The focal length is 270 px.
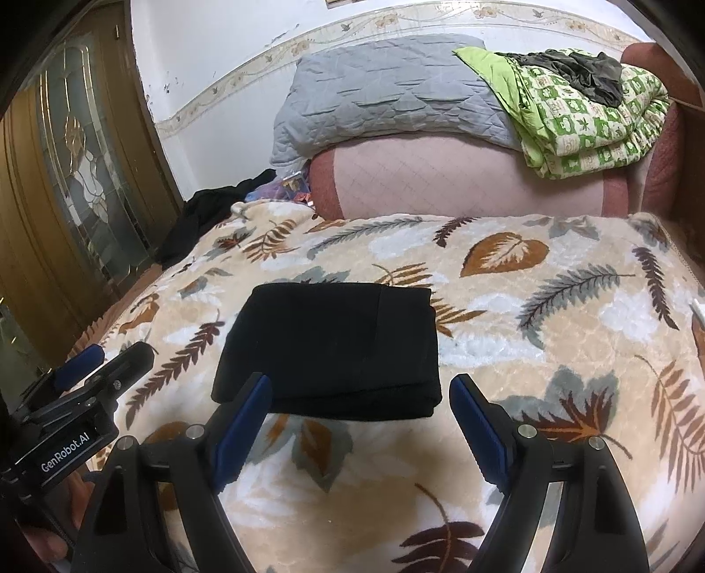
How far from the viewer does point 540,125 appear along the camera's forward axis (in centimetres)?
31.5

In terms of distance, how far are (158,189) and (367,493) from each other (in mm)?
1392

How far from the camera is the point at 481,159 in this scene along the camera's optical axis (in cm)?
45.2

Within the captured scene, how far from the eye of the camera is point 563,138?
0.295 metres

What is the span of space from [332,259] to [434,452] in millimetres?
340

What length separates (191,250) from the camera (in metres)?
0.680

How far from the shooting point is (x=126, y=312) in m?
0.495

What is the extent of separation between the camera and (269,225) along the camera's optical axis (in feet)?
2.001

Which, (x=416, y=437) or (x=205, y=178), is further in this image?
(x=205, y=178)

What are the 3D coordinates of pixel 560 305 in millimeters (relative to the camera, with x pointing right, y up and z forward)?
(241, -1, 261)

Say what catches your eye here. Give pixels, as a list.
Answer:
- glass-panelled wooden door (75, 185)

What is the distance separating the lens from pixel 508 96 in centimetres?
34.4

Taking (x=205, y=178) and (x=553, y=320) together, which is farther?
(x=205, y=178)

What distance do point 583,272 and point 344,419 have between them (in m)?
0.364

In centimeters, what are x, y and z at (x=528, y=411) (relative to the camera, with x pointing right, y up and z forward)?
(14.5, -9.2, 18.8)

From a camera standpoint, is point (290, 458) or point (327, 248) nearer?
point (290, 458)

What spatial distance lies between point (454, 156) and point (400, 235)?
21.9cm

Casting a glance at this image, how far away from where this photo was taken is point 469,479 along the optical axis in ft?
0.530
